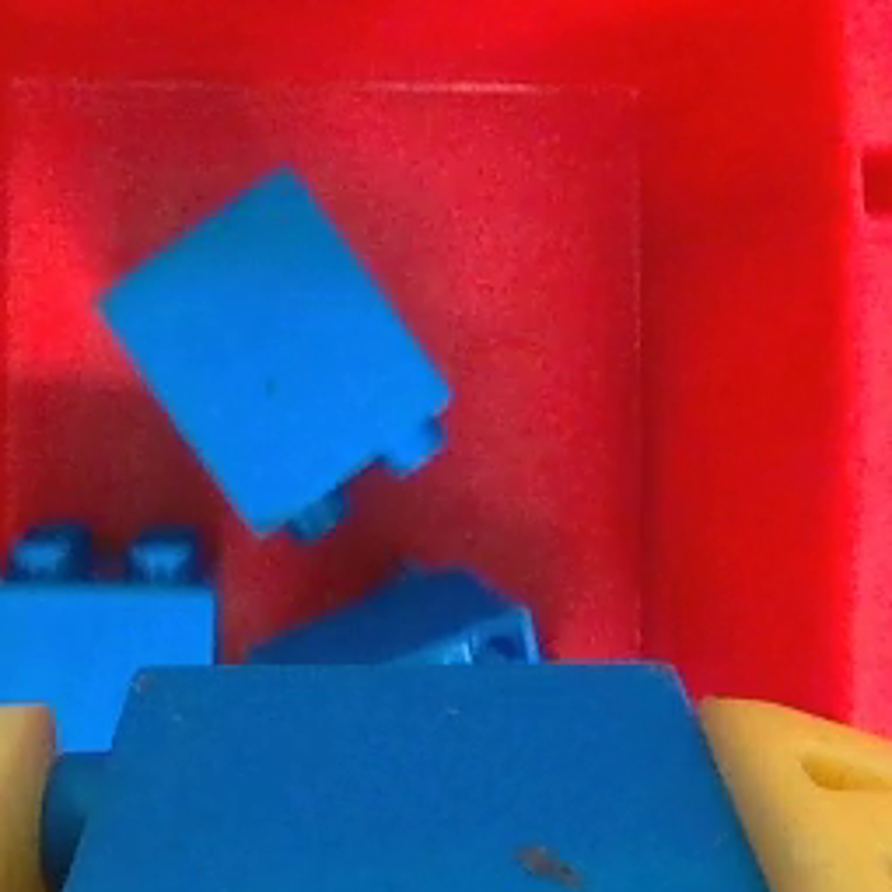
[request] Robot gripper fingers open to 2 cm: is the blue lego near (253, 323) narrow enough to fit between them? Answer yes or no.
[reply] no
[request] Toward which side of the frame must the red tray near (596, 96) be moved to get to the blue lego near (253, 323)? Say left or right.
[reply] left
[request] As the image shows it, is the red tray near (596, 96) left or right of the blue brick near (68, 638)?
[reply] right
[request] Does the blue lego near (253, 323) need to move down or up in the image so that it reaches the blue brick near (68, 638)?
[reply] down
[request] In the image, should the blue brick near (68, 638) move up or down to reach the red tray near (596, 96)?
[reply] up
